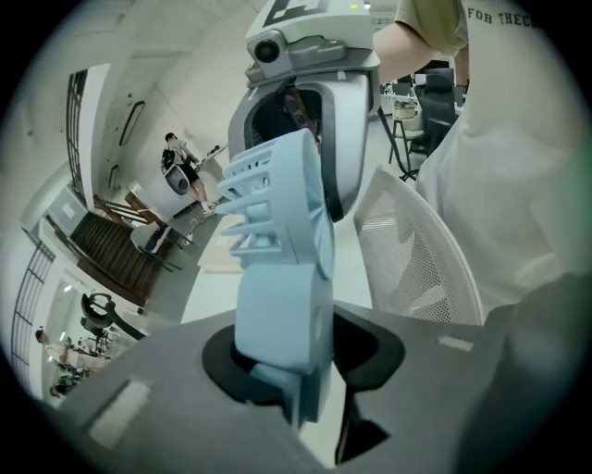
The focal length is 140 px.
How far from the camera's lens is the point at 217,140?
6.619ft

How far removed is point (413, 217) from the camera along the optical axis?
0.20 m

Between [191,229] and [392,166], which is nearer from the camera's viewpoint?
[392,166]

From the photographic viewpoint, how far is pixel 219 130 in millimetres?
1885

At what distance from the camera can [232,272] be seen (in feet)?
1.38

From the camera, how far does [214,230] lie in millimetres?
1842

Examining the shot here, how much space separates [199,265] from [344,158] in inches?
21.89

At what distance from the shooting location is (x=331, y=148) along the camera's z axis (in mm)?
61

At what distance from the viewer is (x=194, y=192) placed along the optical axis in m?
2.10

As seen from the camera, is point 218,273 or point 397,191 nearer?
point 397,191

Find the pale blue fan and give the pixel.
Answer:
[277,279]

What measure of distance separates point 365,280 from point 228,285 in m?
0.39

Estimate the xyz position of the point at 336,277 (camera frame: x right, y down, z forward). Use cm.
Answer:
(8.0, 9.6, 28.4)

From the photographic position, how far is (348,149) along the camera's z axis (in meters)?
0.06

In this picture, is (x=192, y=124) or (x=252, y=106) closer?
(x=252, y=106)

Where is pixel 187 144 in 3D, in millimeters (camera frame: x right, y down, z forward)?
(-2168, -1700, 2003)

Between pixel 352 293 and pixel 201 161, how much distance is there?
292.0cm

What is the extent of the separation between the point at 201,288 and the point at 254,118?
1.840ft
